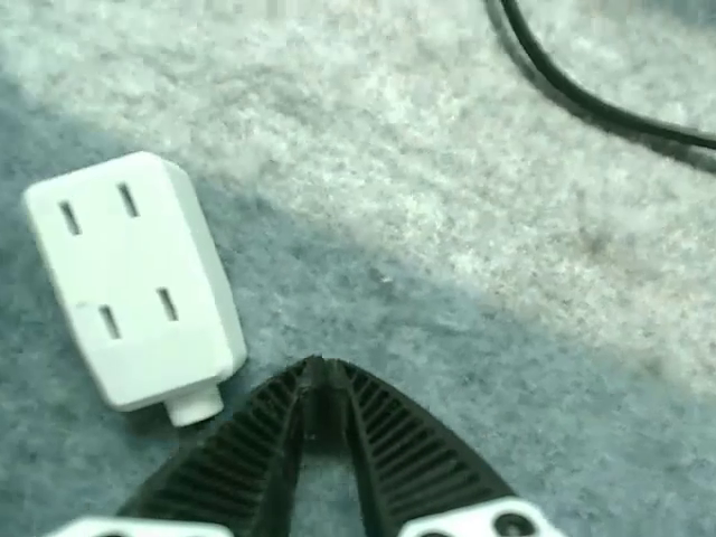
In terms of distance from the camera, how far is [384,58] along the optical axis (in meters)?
0.13

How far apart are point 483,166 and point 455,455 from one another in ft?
0.23

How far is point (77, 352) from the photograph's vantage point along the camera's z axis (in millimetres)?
123

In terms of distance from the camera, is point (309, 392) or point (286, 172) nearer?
point (309, 392)

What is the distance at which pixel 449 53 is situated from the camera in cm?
12.8

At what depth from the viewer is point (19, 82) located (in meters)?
0.13

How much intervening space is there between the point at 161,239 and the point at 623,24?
0.12m

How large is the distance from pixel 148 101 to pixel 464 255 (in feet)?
0.29

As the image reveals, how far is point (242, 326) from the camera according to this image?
0.12 metres

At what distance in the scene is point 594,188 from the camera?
124mm

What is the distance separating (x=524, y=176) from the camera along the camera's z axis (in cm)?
12.5

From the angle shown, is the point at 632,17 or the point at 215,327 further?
the point at 632,17

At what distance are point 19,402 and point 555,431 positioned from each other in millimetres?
129

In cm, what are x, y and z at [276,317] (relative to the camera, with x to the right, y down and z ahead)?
(-2.4, 1.2, 12.3)

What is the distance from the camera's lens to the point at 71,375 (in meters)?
0.12

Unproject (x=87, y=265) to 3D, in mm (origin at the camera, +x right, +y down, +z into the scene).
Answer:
(-60, -1, 105)

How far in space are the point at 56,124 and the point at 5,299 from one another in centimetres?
4.5

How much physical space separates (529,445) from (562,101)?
0.277 feet

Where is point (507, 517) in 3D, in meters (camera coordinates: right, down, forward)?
(0.020, 0.036, 0.074)

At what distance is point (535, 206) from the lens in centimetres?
12.4
